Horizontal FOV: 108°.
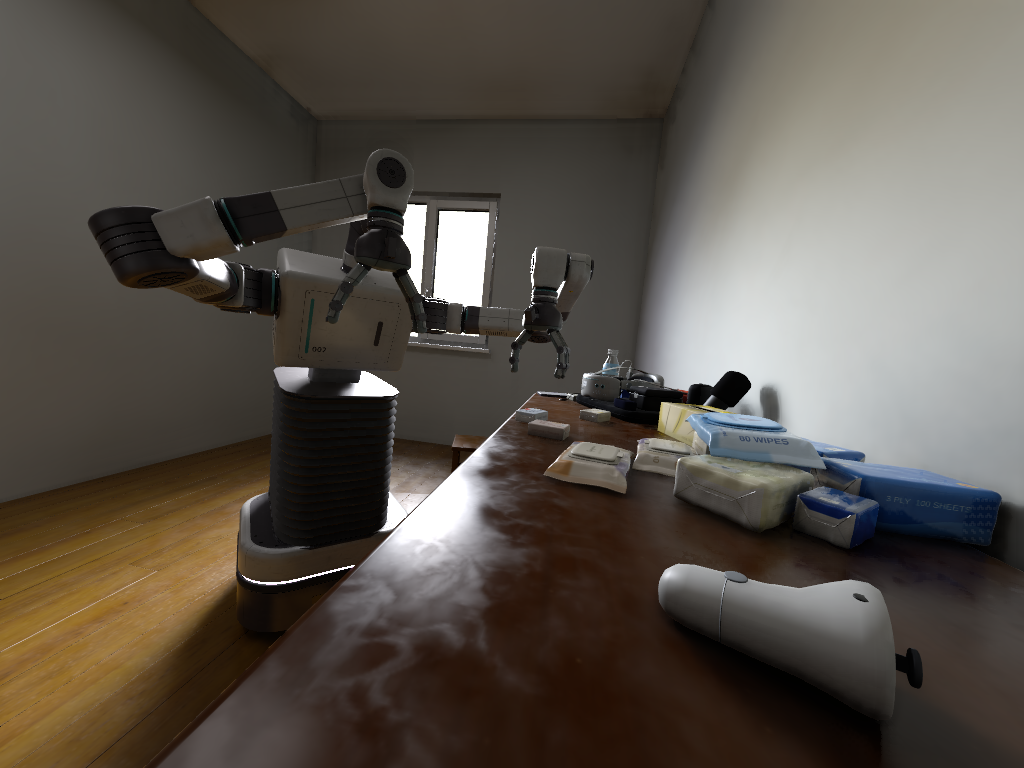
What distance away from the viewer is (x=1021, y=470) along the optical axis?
37.6 cm

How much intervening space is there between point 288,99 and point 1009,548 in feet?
13.108

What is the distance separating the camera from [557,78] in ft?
7.827

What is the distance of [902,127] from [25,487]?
306.4cm

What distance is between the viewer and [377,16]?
6.727 feet

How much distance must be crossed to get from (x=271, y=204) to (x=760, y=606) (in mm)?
770

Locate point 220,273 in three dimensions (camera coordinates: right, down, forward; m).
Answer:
(-0.582, -0.221, 0.741)

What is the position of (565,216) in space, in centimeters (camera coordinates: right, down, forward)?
(40.8, -127.9, 283.5)

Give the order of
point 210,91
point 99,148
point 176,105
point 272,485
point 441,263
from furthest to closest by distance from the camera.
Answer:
point 441,263 → point 210,91 → point 176,105 → point 99,148 → point 272,485

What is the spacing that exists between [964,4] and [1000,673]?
789mm

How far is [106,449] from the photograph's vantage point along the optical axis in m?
1.912

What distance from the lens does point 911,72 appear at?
0.563 m

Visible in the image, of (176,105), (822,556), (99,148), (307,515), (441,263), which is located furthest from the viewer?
(441,263)

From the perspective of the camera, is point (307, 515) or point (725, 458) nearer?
point (725, 458)

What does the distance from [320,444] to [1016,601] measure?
1.145 meters

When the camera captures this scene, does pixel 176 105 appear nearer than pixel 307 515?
No

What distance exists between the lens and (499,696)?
6.74 inches

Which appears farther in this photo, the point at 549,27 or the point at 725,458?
the point at 549,27

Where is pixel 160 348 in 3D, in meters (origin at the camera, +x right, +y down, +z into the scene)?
(-1.999, -0.202, 2.111)

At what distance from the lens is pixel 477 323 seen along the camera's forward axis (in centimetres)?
116.9

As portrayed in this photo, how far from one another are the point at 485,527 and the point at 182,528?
5.973 ft

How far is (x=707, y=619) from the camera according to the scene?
21.2cm

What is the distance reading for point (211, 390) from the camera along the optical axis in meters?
2.438
